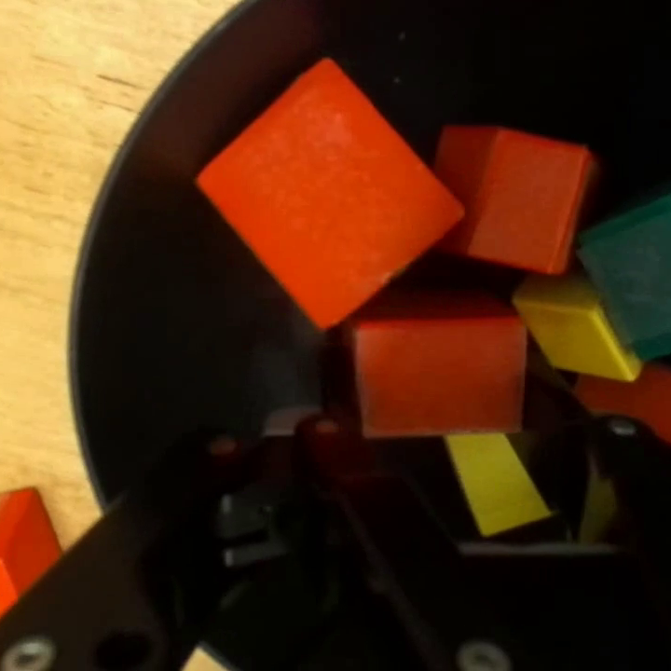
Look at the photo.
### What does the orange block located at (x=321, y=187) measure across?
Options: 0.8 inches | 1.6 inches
1.6 inches

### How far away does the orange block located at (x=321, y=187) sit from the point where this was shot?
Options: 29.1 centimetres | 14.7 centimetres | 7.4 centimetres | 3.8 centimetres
14.7 centimetres

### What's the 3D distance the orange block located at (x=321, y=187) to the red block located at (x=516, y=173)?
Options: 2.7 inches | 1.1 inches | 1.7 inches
1.7 inches

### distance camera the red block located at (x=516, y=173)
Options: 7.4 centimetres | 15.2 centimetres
15.2 centimetres

